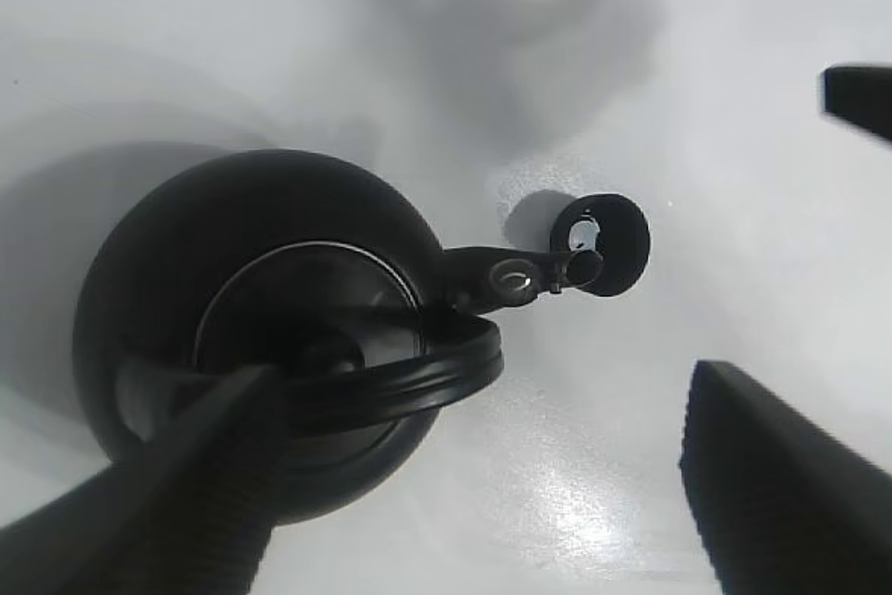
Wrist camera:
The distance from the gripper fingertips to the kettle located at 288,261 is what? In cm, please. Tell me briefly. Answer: Right now, the kettle located at 288,261 is 12.7 cm from the gripper tips.
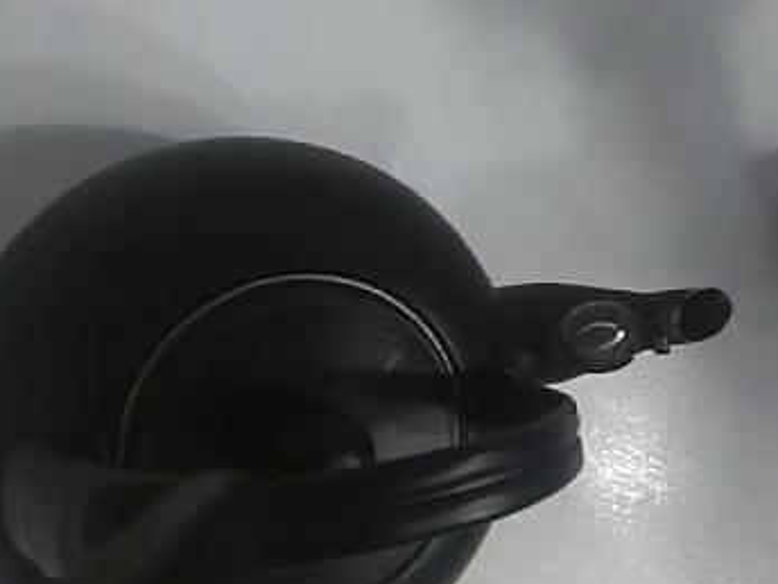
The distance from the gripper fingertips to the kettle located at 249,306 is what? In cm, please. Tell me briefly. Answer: Right now, the kettle located at 249,306 is 12.4 cm from the gripper tips.
